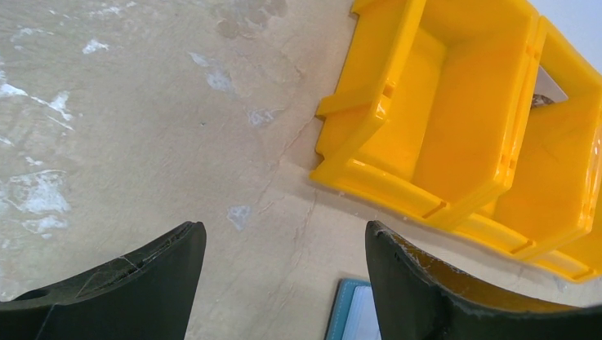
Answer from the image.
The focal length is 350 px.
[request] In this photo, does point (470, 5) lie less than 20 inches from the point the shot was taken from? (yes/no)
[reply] yes
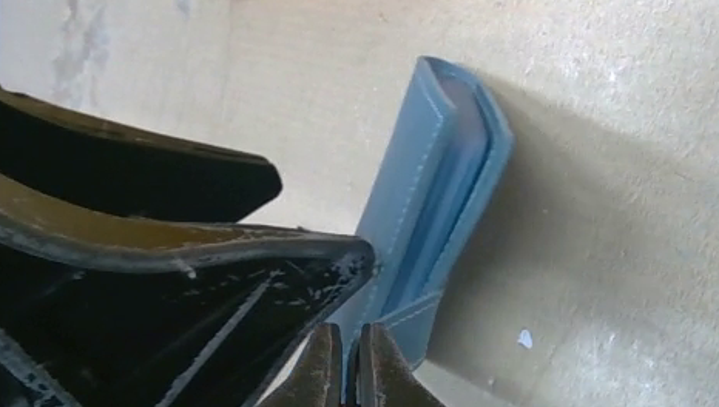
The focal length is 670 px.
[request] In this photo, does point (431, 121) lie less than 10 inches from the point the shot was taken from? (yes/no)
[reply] yes
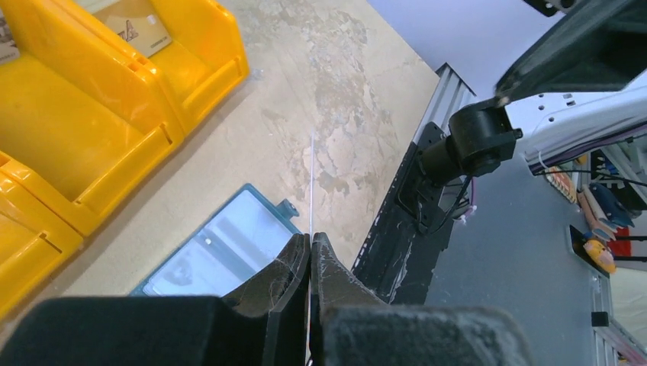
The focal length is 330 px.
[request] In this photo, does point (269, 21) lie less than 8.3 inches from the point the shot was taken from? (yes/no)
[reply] no
